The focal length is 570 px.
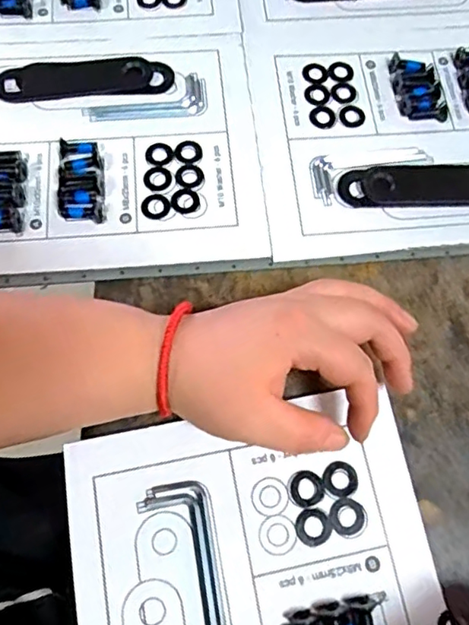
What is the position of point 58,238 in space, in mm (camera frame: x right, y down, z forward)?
(-115, -49, 375)

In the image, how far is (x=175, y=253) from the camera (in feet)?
1.226

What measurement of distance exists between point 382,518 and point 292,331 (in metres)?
0.126

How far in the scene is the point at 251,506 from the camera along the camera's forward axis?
325 millimetres

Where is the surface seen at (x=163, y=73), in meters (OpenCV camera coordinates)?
(-0.053, -0.179, 0.421)

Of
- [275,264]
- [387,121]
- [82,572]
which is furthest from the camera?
[387,121]

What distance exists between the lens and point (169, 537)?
318 millimetres

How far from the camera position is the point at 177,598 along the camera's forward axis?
0.310 m

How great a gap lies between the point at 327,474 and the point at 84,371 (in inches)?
5.88

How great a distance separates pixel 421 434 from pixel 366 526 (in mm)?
64

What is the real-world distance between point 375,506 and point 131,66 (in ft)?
1.129

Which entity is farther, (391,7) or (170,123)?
(391,7)

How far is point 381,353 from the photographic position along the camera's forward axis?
320 millimetres

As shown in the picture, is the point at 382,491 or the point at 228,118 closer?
the point at 382,491

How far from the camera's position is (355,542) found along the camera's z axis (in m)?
0.323

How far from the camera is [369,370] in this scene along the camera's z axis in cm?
30.0

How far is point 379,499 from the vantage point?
33.1 centimetres

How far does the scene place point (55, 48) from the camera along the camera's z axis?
16.81 inches

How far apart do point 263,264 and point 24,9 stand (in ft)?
0.919

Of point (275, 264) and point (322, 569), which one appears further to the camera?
point (275, 264)

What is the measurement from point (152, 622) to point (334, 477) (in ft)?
0.400

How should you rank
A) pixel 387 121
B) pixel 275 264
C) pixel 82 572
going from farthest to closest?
pixel 387 121
pixel 275 264
pixel 82 572

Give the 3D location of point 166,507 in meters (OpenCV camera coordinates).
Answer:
(-0.037, 0.107, 0.322)
